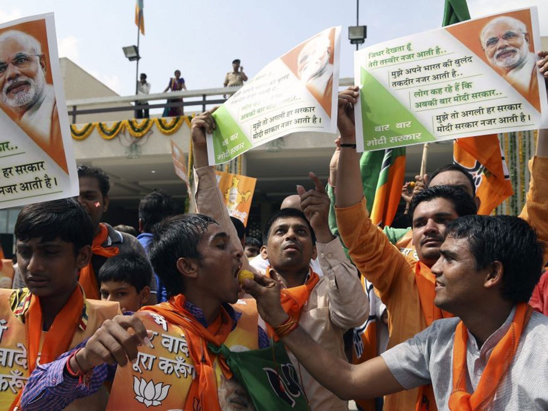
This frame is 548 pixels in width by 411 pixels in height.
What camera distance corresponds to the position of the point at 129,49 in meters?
15.2

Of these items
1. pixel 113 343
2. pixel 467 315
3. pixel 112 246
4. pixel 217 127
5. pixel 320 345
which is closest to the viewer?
pixel 113 343

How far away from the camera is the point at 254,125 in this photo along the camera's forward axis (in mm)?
2195

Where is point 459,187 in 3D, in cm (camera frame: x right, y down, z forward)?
(84, -8, 246)

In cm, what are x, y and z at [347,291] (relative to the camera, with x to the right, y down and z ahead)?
(27, 32, 198)

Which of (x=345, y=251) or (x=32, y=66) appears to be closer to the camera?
(x=32, y=66)

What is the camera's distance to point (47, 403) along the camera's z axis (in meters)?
1.48

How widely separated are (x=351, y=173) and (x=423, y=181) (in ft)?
4.80

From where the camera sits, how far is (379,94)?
2.13 metres

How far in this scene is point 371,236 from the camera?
6.90 ft

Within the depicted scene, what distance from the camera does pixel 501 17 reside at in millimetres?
2004

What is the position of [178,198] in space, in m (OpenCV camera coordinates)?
(-2.90, -0.20, 16.38)

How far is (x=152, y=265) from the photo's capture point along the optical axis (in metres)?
2.07

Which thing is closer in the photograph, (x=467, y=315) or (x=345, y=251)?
(x=467, y=315)

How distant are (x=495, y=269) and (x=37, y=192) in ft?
5.08

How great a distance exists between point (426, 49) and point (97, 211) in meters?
1.87

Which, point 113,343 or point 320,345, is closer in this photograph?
point 113,343

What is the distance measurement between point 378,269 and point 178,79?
11.2 metres

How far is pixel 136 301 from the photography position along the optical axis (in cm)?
295

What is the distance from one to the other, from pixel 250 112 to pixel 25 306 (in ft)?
3.63

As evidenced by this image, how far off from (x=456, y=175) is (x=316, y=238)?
112 centimetres

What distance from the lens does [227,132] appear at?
230cm

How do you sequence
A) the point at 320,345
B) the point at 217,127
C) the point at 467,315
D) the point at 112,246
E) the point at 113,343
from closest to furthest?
the point at 113,343 → the point at 467,315 → the point at 320,345 → the point at 217,127 → the point at 112,246
